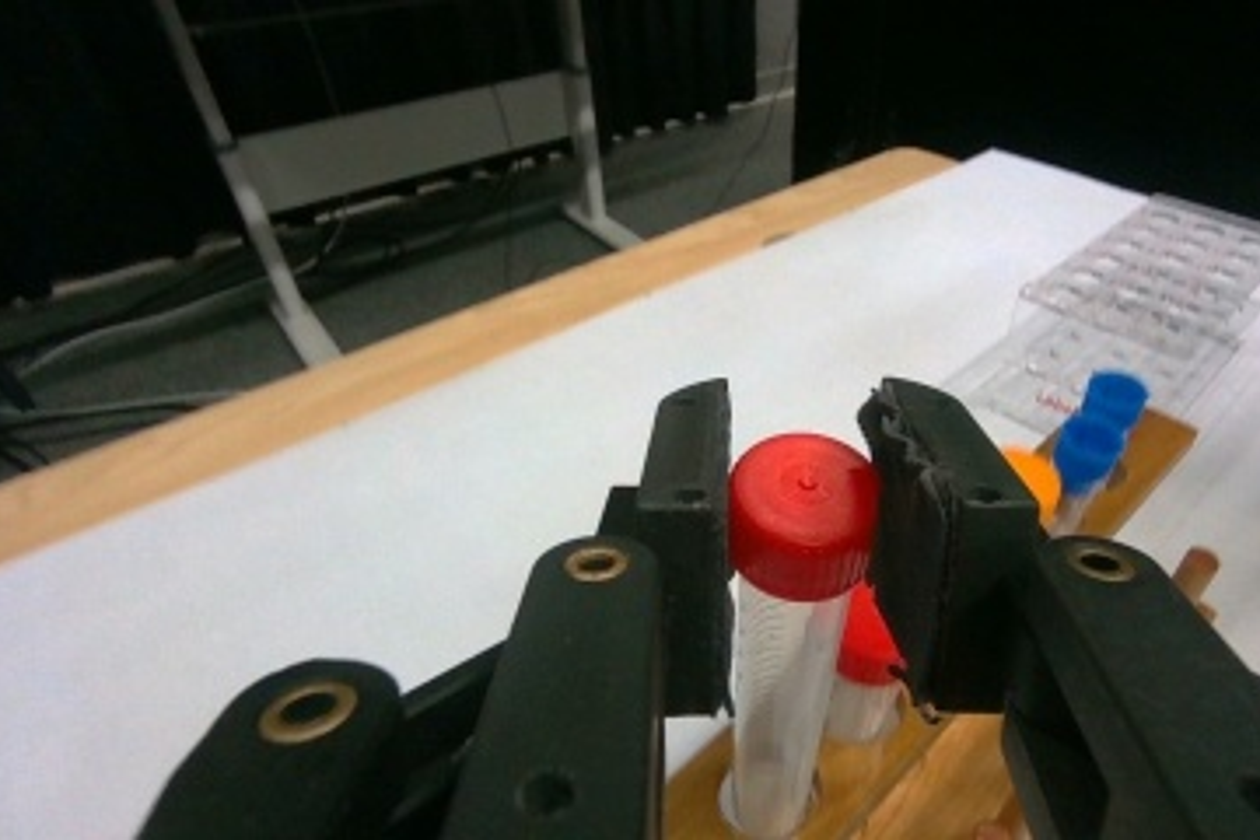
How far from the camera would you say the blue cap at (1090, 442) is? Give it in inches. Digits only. 7.9
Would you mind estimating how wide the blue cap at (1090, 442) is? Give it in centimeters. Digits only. 1.7
